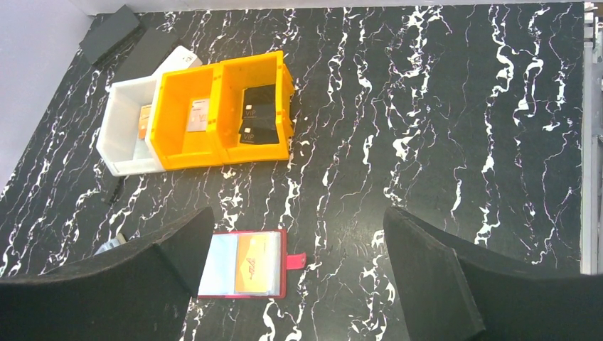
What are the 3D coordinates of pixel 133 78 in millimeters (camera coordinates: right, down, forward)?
(-382, -216, 693)

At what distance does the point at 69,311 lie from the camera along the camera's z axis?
0.057 meters

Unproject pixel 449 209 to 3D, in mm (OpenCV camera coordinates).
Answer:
(212, 51, 442)

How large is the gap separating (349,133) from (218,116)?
8.70 inches

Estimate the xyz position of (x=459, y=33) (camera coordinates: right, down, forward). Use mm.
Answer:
(273, -242, 529)

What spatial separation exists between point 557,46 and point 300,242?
0.505 m

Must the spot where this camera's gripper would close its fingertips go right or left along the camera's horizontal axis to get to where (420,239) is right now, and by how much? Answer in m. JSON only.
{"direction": "right", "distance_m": 0.041}

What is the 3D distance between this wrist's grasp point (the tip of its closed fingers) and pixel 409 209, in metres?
0.349

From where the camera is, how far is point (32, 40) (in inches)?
29.99

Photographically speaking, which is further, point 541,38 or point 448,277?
point 541,38

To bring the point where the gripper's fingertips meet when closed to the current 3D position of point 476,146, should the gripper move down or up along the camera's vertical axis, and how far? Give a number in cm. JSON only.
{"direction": "up", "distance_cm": 5.9}

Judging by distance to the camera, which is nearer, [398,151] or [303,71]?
[398,151]

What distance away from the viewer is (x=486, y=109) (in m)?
0.474

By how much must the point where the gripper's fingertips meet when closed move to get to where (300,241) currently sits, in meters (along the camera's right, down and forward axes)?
(-0.001, 0.088, 0.336)

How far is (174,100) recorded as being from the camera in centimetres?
59.2

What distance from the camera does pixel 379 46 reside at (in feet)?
1.854

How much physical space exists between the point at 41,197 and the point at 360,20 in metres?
0.776

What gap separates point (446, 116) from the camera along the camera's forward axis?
48.8 centimetres

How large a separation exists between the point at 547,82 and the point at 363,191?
324 mm

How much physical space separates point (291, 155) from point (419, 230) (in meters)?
0.440

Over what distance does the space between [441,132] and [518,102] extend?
0.121m

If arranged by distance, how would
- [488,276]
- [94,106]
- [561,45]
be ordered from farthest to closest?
[94,106] → [561,45] → [488,276]

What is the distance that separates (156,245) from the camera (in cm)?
9.4

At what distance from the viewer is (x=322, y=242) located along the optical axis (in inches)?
18.70

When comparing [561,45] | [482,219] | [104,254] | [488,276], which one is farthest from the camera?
[561,45]

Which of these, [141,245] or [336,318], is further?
[336,318]

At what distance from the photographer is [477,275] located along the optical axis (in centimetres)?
7.0
